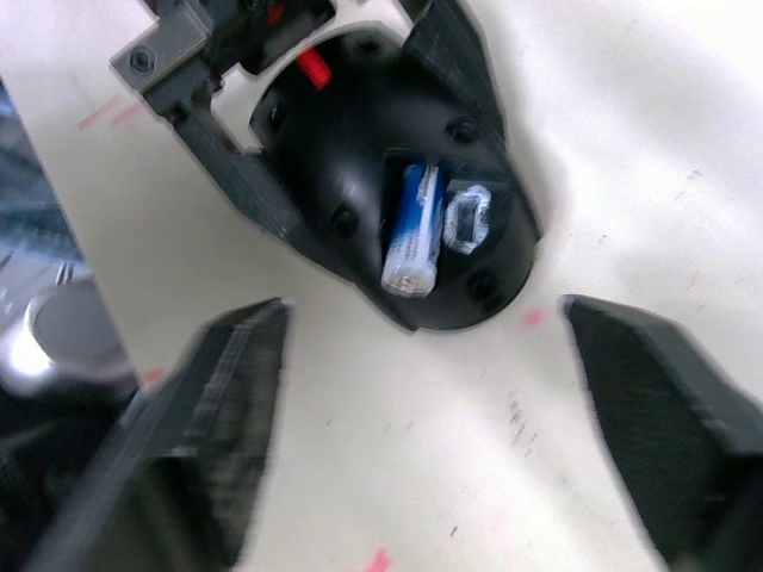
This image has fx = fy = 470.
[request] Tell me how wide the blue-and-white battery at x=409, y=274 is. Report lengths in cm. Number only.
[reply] 1.3
